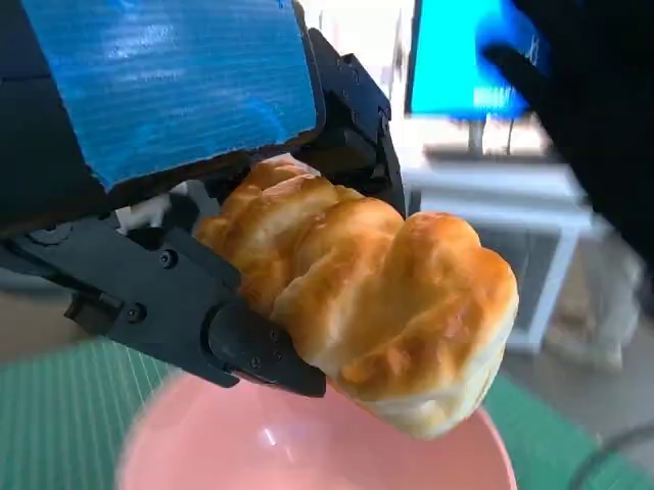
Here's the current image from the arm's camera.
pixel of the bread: 378,296
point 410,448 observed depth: 24.8 cm
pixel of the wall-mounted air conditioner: Wall-mounted air conditioner not visible
